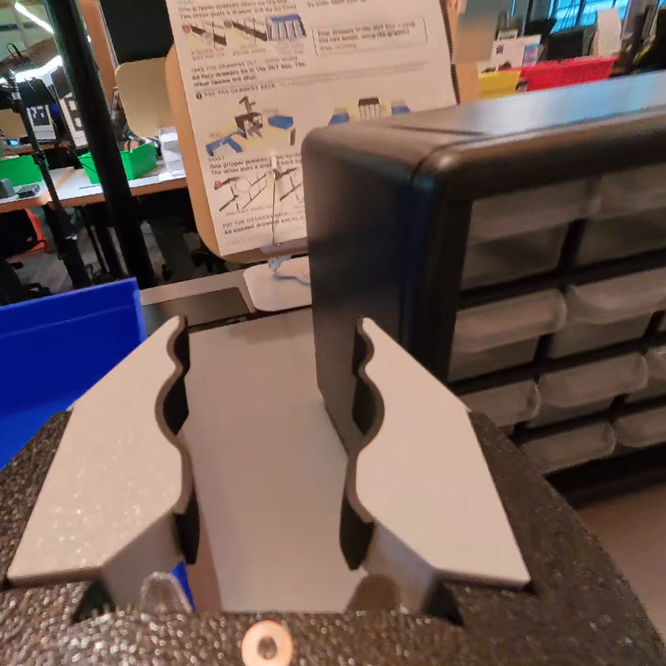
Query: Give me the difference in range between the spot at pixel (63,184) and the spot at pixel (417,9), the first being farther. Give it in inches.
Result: 45.4
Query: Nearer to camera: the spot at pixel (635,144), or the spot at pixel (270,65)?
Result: spot at pixel (635,144)
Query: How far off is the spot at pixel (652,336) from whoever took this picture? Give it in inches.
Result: 9.1
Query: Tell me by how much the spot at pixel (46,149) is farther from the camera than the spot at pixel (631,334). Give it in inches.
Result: 78.5
